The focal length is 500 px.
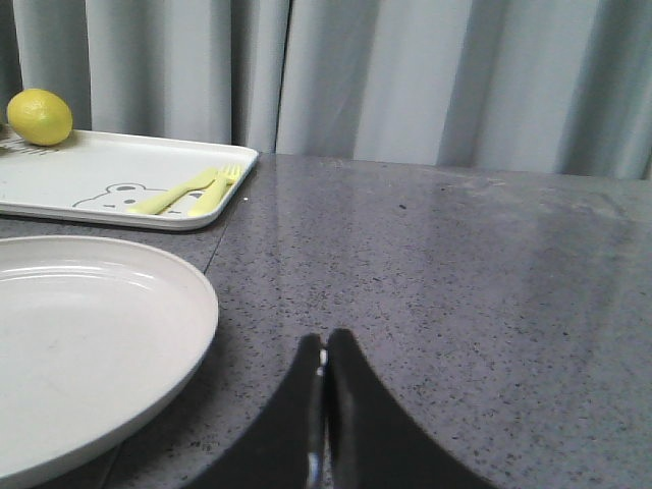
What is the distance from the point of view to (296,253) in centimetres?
39.9

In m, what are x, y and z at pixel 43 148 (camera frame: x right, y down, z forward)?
(-0.332, -0.100, 0.601)

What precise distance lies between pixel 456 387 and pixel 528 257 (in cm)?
20.9

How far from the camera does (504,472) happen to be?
213mm

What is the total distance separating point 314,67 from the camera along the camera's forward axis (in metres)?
0.662

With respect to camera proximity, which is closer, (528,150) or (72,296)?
(72,296)

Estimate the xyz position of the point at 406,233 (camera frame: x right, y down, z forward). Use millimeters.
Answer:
(77, 1, 458)

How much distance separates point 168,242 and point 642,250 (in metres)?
0.424

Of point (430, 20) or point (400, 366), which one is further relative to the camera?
point (430, 20)

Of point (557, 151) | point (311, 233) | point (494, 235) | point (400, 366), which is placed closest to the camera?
point (400, 366)

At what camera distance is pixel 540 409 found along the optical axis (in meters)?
0.251

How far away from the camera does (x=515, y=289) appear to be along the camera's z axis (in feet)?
1.218

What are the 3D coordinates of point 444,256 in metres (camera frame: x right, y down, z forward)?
(0.101, 0.020, 0.416)

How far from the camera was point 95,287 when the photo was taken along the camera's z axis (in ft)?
1.020

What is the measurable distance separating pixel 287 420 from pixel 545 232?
467 mm

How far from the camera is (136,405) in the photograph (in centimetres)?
22.4

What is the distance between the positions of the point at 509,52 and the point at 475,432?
0.581 m

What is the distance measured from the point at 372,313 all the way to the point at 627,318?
177 mm

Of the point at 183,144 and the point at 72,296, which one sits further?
the point at 183,144

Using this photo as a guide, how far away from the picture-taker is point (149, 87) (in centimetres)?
70.3

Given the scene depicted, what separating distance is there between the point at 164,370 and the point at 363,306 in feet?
0.441

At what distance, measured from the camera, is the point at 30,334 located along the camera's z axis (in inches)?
10.61

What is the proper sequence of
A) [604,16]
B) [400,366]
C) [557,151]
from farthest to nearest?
[557,151] → [604,16] → [400,366]
